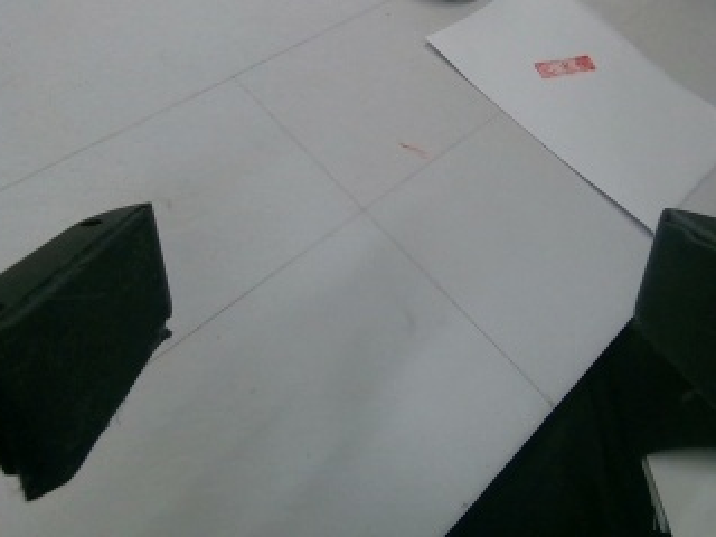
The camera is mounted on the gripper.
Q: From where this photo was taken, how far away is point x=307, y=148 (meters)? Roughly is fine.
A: 0.22 m.
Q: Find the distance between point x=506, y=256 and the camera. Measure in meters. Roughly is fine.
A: 0.21 m.
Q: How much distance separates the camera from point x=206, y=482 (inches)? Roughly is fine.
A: 6 in.
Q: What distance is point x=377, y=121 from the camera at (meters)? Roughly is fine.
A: 0.23 m.
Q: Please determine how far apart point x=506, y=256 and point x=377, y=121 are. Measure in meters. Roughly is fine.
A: 0.09 m.
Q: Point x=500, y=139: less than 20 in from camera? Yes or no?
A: Yes.
